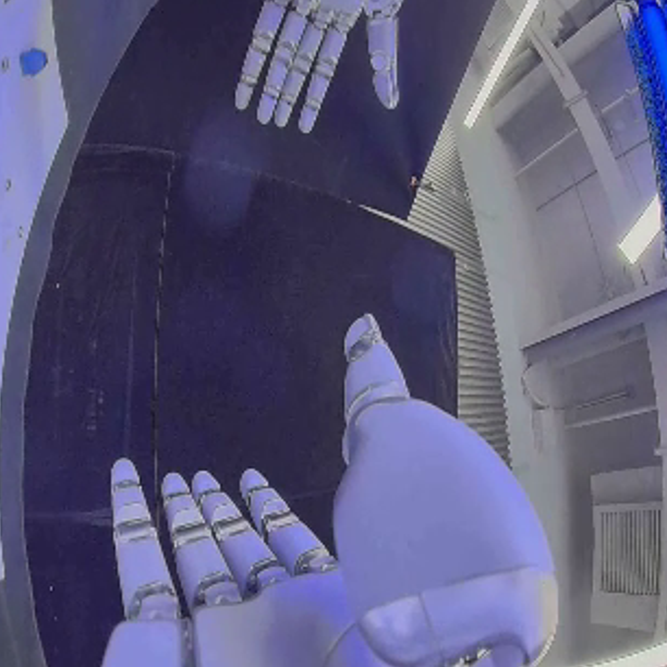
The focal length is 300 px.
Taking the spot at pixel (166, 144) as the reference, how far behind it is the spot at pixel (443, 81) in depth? ~31.5cm
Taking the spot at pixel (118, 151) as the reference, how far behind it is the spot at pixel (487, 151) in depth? ~138.3cm
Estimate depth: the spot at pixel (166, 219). ~66.9cm
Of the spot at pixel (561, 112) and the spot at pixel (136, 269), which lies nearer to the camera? the spot at pixel (136, 269)
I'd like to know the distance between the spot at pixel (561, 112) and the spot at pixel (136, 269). ~293.2cm
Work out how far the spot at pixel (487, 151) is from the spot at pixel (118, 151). ~233.7cm
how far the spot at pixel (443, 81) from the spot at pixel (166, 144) ~98.4cm
